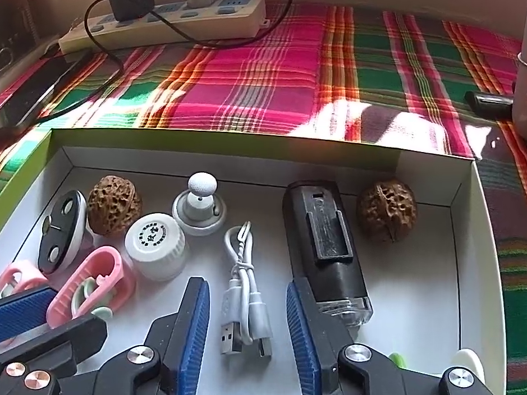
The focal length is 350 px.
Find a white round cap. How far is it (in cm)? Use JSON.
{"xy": [155, 245], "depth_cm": 14.6}
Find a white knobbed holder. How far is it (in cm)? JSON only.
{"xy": [200, 205], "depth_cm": 15.6}
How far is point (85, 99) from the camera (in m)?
0.281
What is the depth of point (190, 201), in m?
0.156
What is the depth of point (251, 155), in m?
0.169
